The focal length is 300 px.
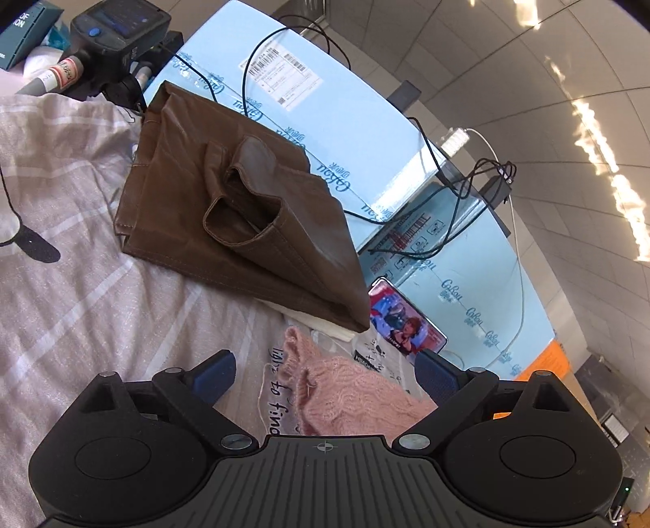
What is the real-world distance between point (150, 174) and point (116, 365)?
0.122m

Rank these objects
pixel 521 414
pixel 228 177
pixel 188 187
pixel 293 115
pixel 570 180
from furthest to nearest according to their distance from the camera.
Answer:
pixel 570 180, pixel 293 115, pixel 228 177, pixel 188 187, pixel 521 414

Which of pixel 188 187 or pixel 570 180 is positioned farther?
pixel 570 180

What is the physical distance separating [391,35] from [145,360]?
372.2 cm

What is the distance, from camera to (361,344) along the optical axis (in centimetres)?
34.7

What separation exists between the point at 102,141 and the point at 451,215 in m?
0.452

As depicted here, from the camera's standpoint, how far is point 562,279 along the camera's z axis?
153.05 inches

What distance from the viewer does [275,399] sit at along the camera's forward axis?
0.164 metres

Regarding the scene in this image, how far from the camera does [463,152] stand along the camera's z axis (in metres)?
3.703

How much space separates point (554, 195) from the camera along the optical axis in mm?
2581

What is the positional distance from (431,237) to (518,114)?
8.923 ft

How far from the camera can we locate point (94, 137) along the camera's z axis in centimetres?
17.0

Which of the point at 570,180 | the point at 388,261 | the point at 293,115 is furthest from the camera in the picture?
the point at 570,180

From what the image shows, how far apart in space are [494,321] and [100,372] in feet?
1.922

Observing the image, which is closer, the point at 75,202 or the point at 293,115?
the point at 75,202

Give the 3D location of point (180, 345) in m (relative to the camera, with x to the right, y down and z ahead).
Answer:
(-0.074, 0.033, 0.140)

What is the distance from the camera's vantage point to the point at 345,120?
39.0 cm

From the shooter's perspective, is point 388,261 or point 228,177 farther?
point 388,261

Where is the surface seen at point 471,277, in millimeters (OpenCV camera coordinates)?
(238, -4, 462)

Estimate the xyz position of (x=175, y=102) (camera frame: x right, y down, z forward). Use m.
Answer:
(-0.133, -0.156, 0.209)

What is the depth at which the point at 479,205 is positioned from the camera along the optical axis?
0.412 metres

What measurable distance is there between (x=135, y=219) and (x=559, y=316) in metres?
5.942

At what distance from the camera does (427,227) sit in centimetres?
46.8
